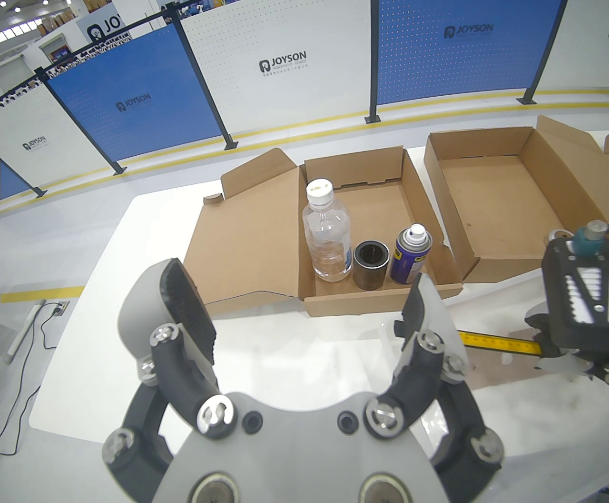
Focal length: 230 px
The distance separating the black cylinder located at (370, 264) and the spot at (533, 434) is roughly 27.9 cm.
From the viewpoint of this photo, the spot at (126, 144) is 245.2 cm away.
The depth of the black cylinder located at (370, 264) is 31.6 cm.
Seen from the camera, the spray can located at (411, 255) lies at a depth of 29.5 cm.
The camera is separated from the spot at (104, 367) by 38.8 cm.
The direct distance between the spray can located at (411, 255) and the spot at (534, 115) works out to 275.4 cm.
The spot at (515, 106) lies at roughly 189.2 cm from the camera.
